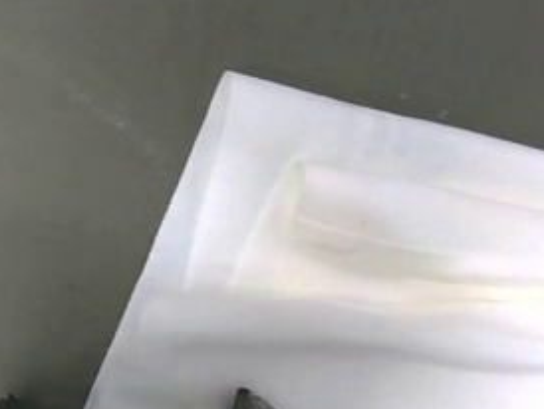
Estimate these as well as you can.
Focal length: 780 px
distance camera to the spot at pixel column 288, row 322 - 0.148 m.
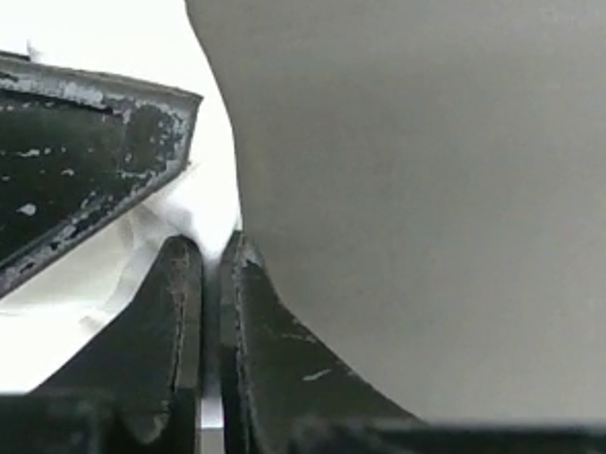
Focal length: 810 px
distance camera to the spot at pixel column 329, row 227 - 0.149 m.
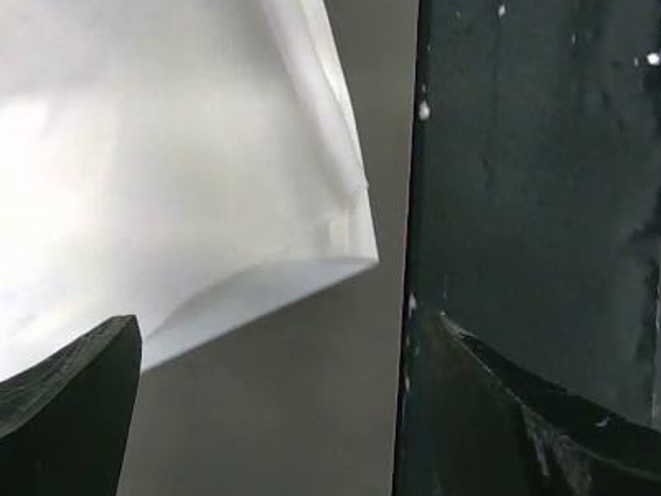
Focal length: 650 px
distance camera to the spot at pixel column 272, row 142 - 0.188 m.
